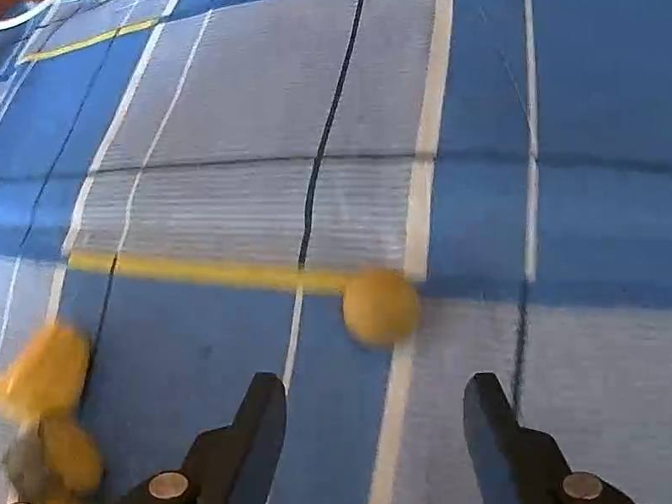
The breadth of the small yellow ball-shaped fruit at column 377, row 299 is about 2.4 cm.
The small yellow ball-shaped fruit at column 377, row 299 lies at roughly 15.6 cm from the camera.
